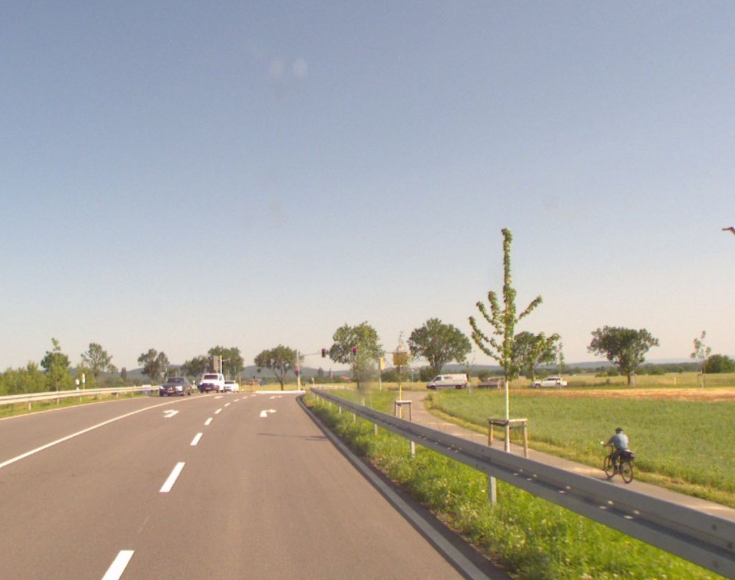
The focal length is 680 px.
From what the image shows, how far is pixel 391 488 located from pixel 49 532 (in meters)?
4.66

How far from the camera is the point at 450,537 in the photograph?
639 centimetres

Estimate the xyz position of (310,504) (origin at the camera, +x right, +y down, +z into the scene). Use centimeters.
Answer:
(-69, 246, 766)

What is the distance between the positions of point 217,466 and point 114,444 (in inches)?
174

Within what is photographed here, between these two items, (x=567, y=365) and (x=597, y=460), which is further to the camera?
(x=567, y=365)

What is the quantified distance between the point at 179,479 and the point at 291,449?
4.65 meters

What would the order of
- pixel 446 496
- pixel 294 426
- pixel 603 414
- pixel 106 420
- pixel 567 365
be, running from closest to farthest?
pixel 446 496, pixel 294 426, pixel 106 420, pixel 603 414, pixel 567 365

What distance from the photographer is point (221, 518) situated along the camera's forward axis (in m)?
6.80

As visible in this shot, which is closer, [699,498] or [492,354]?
[492,354]

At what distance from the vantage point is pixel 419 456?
11.2 meters

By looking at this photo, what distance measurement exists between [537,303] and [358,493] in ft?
27.8

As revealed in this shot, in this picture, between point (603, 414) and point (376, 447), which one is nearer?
point (376, 447)

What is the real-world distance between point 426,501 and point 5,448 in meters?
9.63

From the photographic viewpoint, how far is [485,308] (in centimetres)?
1592

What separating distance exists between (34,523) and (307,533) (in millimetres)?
2859

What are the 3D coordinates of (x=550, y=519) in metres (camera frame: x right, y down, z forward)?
(1.43, 1.86, 5.73)

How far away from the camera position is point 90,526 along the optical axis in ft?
20.3

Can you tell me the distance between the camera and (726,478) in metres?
21.6

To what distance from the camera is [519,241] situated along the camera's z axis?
14948 millimetres

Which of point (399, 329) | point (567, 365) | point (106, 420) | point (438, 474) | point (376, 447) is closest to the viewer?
point (438, 474)

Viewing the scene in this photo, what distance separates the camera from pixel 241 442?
48.6 feet

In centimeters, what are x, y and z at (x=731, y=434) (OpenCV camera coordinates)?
(1624, 678, 3473)

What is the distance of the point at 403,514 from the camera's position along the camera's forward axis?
7.35 m
